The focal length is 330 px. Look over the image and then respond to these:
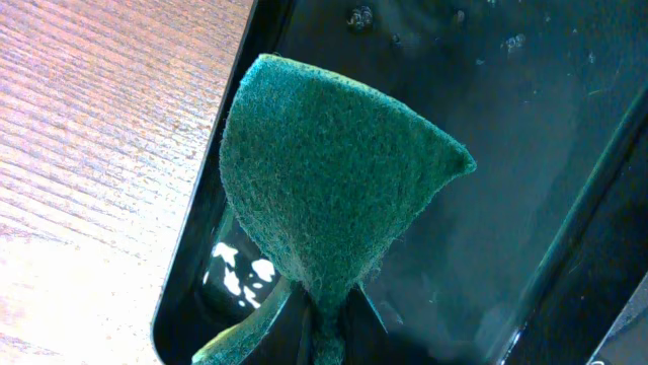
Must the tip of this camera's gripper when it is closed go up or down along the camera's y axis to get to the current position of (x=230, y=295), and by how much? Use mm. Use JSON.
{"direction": "down", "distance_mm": 25}

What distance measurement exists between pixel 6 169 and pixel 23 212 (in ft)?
0.069

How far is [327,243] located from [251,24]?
10.2cm

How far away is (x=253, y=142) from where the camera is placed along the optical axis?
0.296 feet

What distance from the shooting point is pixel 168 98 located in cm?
14.8

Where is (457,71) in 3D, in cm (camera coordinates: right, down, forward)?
(6.1, -5.2, 15.3)

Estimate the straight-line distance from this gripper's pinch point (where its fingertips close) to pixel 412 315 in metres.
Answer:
0.107

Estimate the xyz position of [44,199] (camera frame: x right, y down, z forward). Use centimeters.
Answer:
(-13.5, 0.8, 15.5)

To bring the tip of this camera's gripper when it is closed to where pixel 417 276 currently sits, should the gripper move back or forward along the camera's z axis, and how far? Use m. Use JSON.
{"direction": "forward", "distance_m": 0.081}

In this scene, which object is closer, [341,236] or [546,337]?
[341,236]

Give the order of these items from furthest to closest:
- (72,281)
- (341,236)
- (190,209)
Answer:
(72,281)
(190,209)
(341,236)

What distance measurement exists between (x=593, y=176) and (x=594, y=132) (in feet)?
0.076

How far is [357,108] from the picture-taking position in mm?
87

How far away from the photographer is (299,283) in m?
0.089

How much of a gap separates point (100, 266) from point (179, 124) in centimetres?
8.4

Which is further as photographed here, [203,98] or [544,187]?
[544,187]

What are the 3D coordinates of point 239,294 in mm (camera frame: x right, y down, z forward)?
(-46, 58, 172)

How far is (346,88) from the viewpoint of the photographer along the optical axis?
0.288 ft

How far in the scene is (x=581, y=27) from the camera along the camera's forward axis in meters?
0.152

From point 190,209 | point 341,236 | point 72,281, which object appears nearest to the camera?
point 341,236

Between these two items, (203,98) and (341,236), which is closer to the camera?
(341,236)

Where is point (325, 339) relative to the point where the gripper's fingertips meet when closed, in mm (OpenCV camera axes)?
(0, 6, -12)

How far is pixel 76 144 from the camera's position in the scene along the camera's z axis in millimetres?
150

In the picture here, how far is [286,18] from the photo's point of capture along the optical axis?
0.468 feet

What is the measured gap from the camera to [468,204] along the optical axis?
16.9 centimetres

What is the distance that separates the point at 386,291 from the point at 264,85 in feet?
0.432
